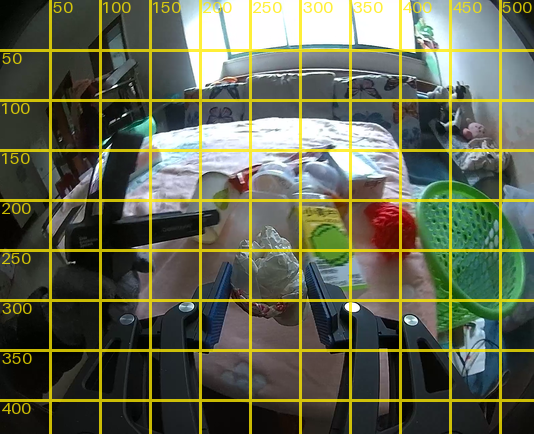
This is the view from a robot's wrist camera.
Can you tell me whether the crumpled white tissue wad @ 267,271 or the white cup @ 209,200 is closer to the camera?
the crumpled white tissue wad
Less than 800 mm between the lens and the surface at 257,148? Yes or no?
yes
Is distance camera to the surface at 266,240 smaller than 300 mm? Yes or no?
yes
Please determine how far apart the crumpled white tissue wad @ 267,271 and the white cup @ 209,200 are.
approx. 173 mm
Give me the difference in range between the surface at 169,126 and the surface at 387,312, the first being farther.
approx. 1440 mm
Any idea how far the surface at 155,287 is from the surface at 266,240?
approx. 194 mm
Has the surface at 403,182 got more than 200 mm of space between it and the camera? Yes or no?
yes
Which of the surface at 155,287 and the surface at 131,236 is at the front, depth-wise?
the surface at 131,236
